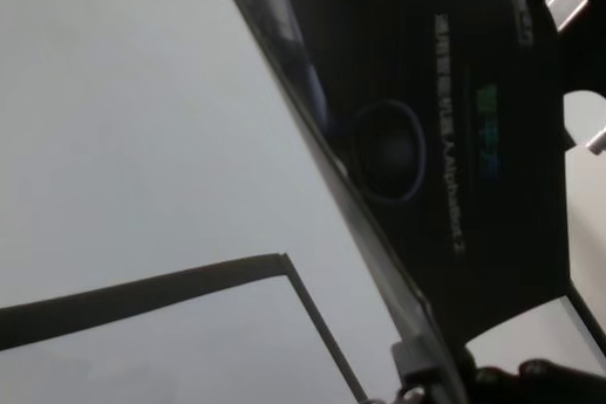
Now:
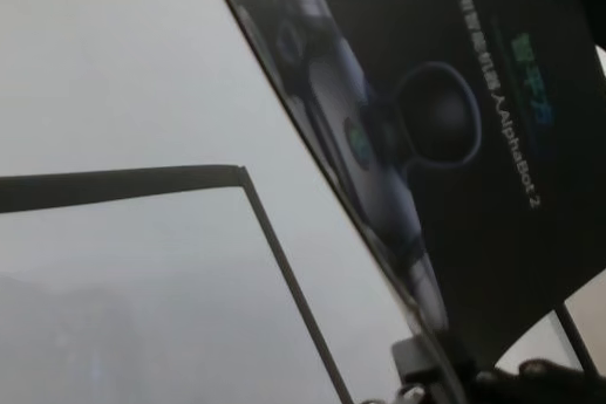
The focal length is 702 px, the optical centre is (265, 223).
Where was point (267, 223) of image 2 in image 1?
[314, 309]
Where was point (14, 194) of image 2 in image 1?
[66, 315]
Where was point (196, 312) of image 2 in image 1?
out of view
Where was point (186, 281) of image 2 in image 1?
[241, 383]
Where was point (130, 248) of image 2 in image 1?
[183, 356]
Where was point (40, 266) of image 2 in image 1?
[96, 388]
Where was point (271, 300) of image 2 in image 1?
[327, 391]
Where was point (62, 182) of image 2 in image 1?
[112, 295]
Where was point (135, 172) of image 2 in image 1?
[181, 275]
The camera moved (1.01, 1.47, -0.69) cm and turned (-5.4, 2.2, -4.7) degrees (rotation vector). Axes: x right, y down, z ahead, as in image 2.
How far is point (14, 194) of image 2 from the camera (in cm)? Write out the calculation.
In image 1: (66, 315)
Lens distortion: small
Without the rotation = (66, 315) rotated by (5.4, -2.2, 4.7) degrees = (34, 231)
Disparity in y = 231 - 194 = 37 px
Pixels from centre = 231 - 223 = 8 px
Depth = (focal length * move down - pixels from centre * move ahead) / disparity = (702 * 1.47 - 8 * (-0.69)) / 37 = (1031.94 - (-5.52)) / 37 = 1037.46 / 37 = 28.0 cm
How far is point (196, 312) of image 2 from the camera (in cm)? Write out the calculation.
In image 1: out of view, so can't triangulate
Depth by eye ≈ 35.7 cm
